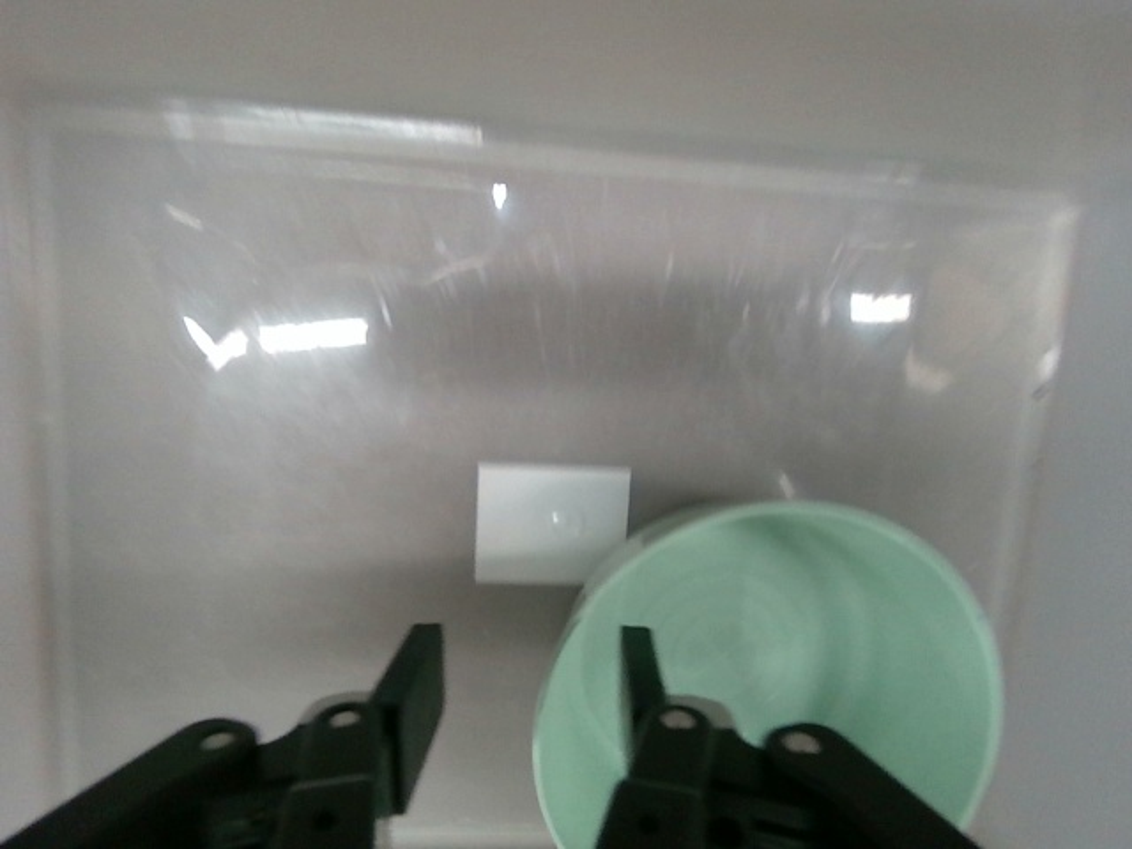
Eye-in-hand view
Estimate the white sticker seen at (550, 524)'s real width, not how big it looks in the image. (Unit: millimetres)
Answer:
46 millimeters
Where along the depth axis is the white sticker seen at (550, 524), counting from the camera? (Unit: millimetres)
Answer:
210 millimeters
What's the distance from my viewpoint to the mint-green bowl seen at (795, 655)? (Unit: millimetres)
Answer:
224 millimeters
